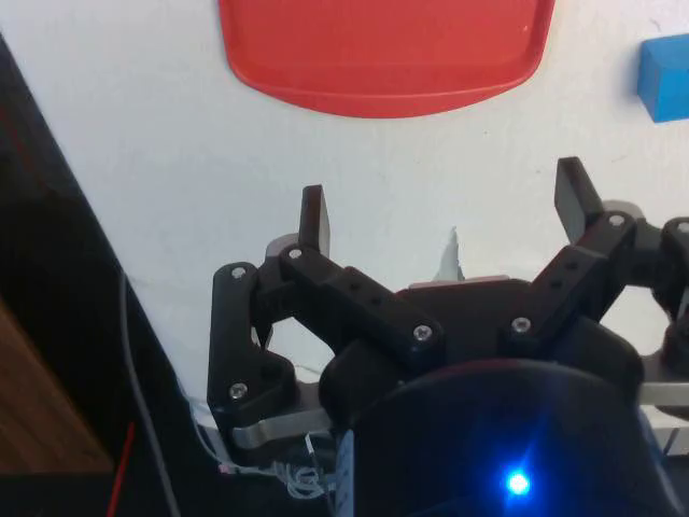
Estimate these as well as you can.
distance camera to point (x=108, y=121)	61 centimetres
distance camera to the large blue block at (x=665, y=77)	51 centimetres
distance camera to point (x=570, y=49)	55 centimetres
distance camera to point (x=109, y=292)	127 centimetres
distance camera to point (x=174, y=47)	55 centimetres
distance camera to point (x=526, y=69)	54 centimetres
